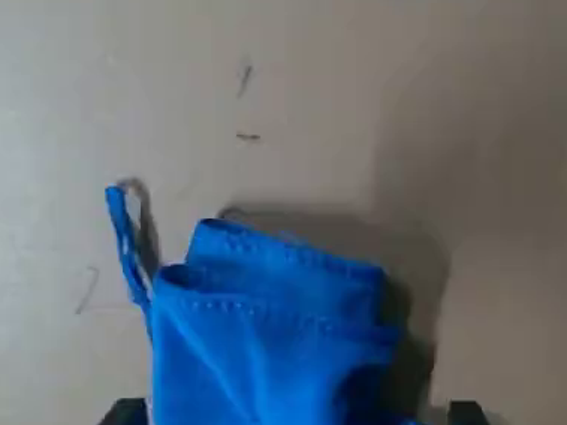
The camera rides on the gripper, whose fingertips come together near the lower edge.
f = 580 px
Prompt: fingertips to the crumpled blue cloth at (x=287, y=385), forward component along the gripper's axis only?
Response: 23 millimeters

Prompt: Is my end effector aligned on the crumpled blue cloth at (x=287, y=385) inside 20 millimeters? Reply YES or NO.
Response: YES

